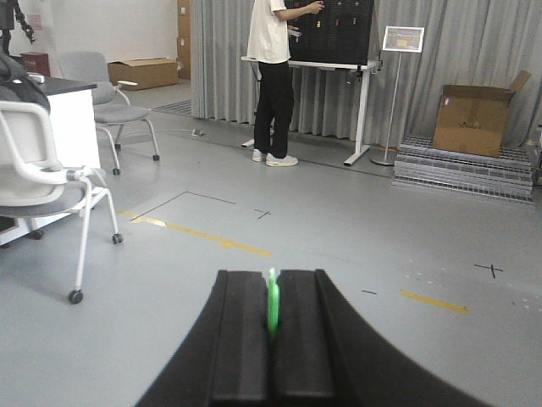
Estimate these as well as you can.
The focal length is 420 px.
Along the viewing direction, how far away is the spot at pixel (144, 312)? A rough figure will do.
Approximately 1.7 meters.
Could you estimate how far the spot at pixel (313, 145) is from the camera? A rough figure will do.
Approximately 4.1 meters.
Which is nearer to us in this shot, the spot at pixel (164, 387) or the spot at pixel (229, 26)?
The spot at pixel (164, 387).
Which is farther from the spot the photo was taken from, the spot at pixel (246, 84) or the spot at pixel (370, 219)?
The spot at pixel (246, 84).
